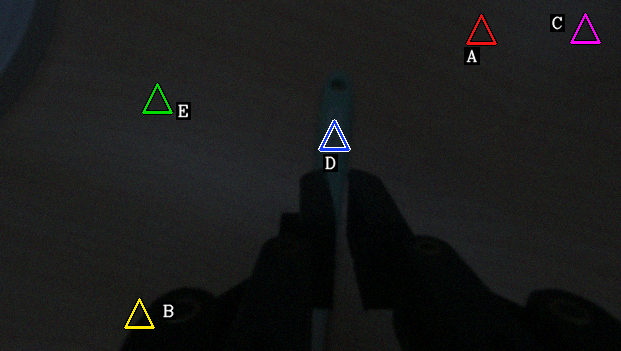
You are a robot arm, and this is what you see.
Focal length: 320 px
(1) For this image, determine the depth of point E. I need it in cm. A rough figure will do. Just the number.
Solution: 16
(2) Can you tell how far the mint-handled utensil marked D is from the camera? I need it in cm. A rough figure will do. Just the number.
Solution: 15
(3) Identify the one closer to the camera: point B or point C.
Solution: point B
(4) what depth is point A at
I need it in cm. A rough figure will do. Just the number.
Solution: 17
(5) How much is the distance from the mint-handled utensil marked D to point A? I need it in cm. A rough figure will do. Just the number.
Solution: 10
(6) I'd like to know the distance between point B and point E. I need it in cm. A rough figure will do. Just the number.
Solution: 10
